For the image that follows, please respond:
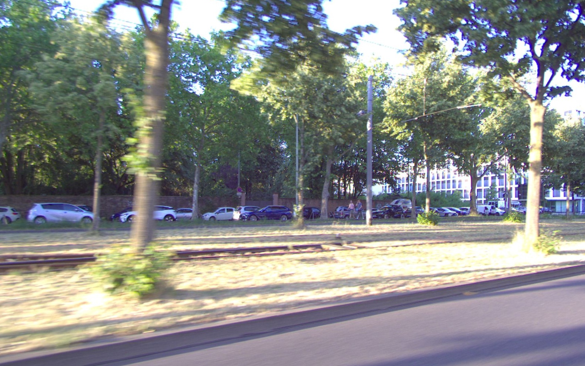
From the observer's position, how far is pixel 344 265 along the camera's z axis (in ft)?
24.1

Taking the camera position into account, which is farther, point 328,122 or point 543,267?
point 328,122

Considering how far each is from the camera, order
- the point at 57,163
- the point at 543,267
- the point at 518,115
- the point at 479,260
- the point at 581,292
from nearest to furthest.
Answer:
the point at 581,292 < the point at 543,267 < the point at 479,260 < the point at 518,115 < the point at 57,163

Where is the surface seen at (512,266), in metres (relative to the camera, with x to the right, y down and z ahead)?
(4.31, 1.58, 7.21)

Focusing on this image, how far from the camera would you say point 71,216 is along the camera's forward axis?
24868 mm

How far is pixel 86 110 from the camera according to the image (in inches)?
948

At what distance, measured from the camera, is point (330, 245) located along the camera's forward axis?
37.6ft

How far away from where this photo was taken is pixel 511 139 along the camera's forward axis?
96.2 ft

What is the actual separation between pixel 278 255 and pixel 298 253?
0.51m

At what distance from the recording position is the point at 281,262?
7829 mm

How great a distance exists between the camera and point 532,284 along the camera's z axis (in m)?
6.42

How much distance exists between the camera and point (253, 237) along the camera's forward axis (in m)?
12.7

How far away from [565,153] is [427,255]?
3422 cm

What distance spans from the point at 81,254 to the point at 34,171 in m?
41.7

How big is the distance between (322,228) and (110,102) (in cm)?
1042

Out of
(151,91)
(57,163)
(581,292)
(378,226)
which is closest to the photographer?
(151,91)

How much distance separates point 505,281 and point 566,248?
204 inches

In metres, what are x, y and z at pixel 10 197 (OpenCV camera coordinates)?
(-26.04, 1.30, 32.78)

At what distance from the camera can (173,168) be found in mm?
45477

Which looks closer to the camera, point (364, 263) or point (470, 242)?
point (364, 263)

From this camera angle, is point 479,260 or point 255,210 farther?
point 255,210

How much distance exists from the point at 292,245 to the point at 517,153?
26304 millimetres

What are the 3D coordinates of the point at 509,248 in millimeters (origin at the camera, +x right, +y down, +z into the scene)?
(5791, 1694, 9818)
